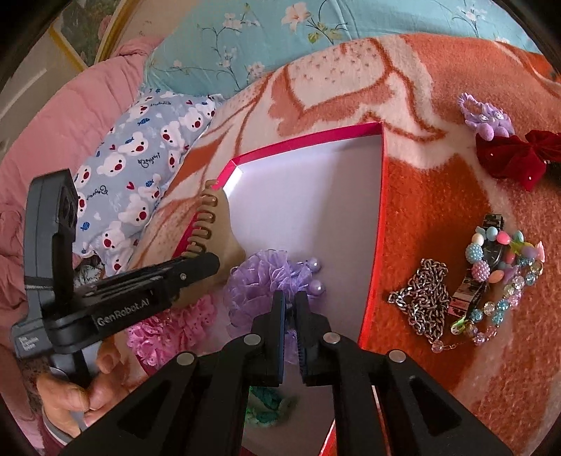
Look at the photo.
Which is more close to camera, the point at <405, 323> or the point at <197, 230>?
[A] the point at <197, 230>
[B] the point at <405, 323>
B
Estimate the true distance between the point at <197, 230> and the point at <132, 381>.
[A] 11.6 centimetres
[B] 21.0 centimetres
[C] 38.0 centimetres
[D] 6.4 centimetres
B
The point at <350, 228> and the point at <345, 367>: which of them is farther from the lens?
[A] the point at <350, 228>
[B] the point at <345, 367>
A
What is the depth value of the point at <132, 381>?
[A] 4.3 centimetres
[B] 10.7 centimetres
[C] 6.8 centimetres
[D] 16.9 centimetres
D
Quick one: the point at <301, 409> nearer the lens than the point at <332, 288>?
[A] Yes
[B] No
A
